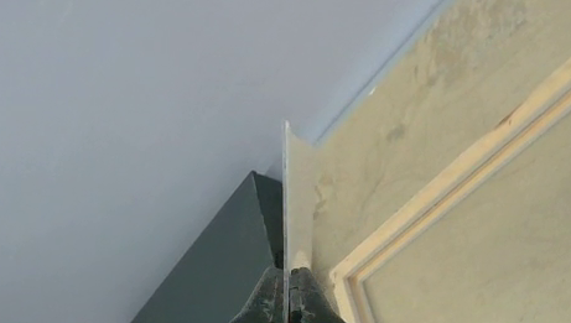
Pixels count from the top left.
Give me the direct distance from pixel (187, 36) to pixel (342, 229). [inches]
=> 9.3 inches or so.
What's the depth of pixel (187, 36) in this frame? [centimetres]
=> 51.7 centimetres, roughly.
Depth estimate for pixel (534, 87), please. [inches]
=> About 16.0 inches.
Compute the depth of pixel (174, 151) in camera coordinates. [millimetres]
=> Roughly 615 millimetres from the viewpoint.
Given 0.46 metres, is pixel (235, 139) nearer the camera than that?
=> No
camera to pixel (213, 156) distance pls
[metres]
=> Close to 0.628 metres.
